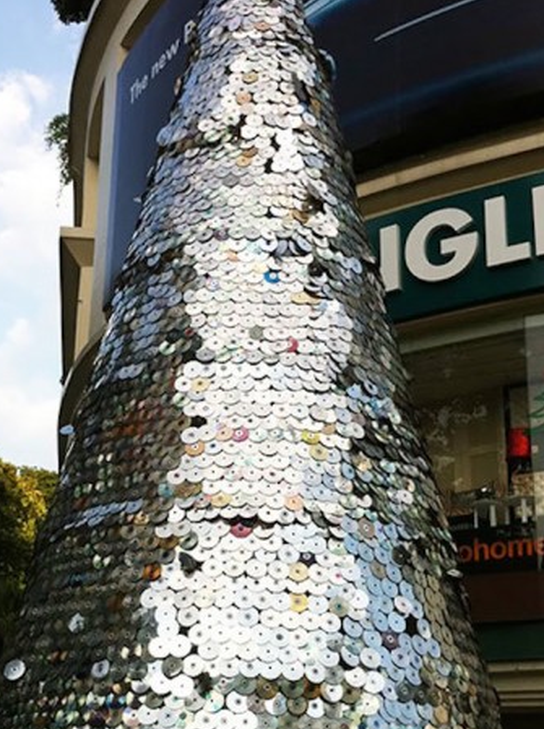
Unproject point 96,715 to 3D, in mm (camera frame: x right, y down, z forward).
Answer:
(-375, 750, 2155)

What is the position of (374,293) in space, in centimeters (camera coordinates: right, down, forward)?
(29, -20, 302)

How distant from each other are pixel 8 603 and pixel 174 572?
28.4 m

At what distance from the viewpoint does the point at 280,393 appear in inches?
102

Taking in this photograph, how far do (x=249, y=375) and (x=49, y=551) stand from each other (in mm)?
676

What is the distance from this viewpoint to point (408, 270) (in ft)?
34.4

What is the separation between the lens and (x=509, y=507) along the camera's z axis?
9966mm

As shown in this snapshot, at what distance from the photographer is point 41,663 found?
2.33 m

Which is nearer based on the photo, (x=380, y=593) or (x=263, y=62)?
(x=380, y=593)

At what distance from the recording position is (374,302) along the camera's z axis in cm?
299

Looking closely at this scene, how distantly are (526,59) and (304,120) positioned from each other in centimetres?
809

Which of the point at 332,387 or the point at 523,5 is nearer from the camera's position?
the point at 332,387

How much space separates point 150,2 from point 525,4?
6.76m

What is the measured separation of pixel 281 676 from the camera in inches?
85.2

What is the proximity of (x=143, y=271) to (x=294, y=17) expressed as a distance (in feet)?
3.61

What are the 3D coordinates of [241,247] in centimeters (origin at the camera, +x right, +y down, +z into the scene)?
(-8, -32, 285)

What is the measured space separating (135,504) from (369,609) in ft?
2.00

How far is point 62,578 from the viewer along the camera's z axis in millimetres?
2464

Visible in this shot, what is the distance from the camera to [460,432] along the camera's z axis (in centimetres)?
1108

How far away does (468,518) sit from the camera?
10197 mm

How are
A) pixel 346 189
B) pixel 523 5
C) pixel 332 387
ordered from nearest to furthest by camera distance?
1. pixel 332 387
2. pixel 346 189
3. pixel 523 5

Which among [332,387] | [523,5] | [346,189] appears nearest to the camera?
[332,387]

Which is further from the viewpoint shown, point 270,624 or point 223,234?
point 223,234
